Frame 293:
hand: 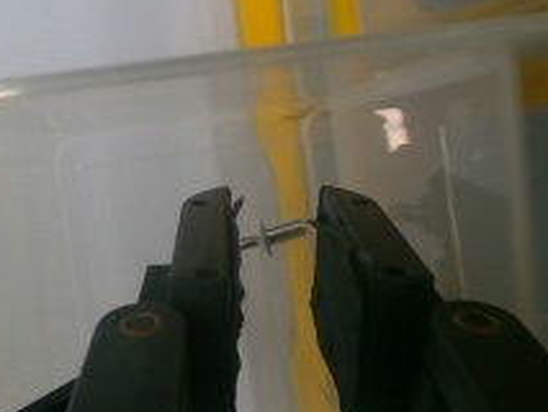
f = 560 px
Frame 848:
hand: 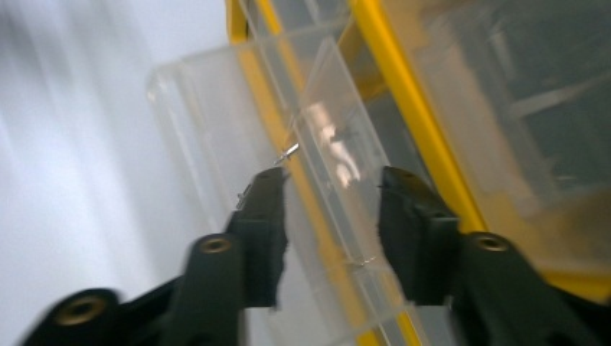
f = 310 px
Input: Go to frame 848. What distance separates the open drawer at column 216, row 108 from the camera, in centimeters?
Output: about 32.9 cm
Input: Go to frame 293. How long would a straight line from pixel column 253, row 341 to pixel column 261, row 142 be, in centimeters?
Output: about 9.4 cm
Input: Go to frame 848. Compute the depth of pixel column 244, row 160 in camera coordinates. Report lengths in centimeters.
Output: about 32.1 cm
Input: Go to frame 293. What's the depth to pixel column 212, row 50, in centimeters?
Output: about 24.9 cm
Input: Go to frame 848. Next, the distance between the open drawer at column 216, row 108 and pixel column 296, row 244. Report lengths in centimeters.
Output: about 16.3 cm
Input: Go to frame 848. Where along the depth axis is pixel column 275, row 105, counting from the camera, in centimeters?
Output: about 31.9 cm
